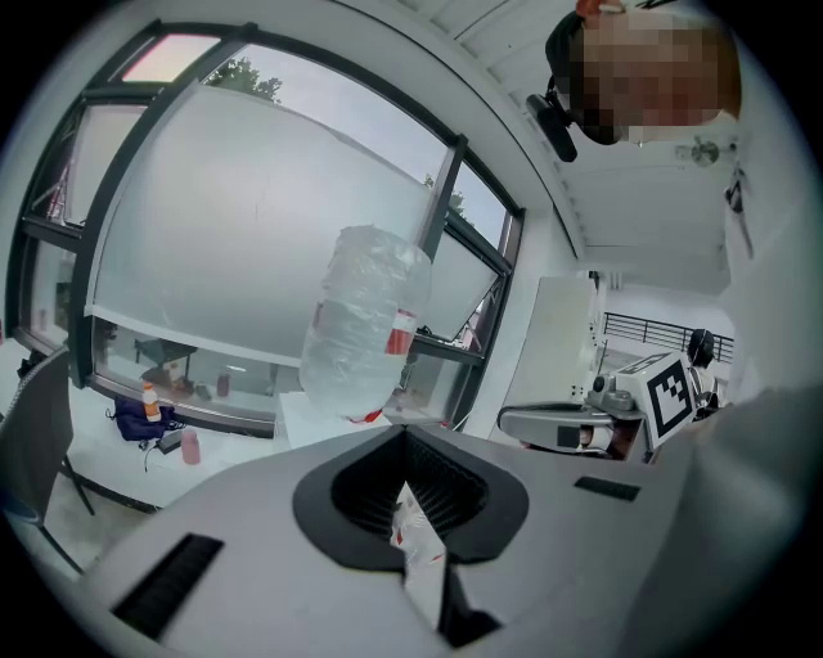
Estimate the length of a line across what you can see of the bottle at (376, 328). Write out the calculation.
True size: about 23.4 cm
Opposite edges: (316, 307), (411, 341)
Size in pixels = sqrt((411 - 316)^2 + (341 - 307)^2) = 101 px
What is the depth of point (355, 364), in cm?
39.4
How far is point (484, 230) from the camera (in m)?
1.52
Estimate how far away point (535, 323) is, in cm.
138.3
